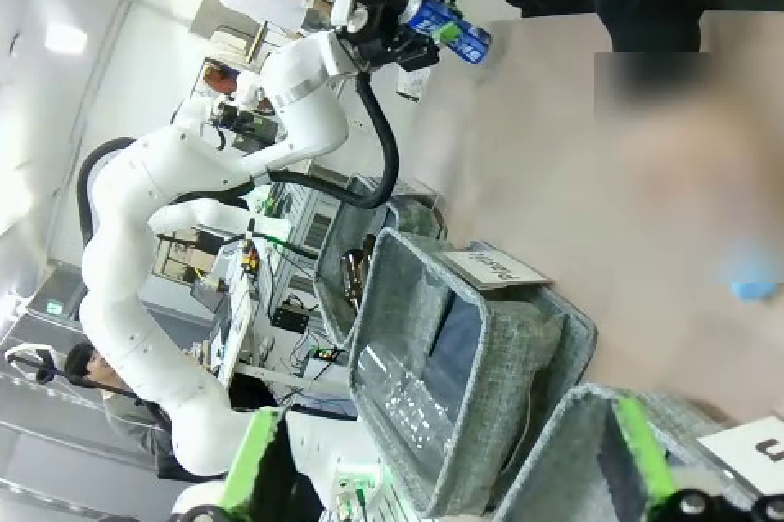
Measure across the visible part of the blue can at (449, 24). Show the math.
Real span ≈ 13.7 cm
Opposite edges: (408, 1), (489, 48)
Span in pixels = sqrt((489 - 408)^2 + (48 - 1)^2) = 94 px
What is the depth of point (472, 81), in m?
0.91
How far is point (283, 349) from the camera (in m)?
3.08
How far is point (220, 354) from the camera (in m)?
2.87
